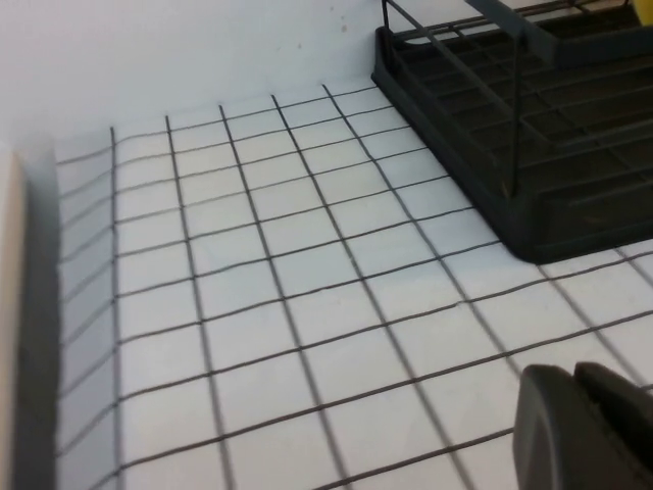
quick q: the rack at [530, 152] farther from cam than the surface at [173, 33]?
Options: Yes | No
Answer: No
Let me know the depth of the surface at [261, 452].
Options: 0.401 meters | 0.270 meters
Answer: 0.270 meters
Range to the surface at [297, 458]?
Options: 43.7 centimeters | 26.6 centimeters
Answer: 26.6 centimeters
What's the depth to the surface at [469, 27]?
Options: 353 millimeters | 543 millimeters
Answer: 543 millimeters
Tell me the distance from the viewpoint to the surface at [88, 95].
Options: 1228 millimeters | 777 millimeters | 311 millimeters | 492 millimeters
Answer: 492 millimeters
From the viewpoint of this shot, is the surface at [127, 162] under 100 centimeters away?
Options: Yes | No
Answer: Yes
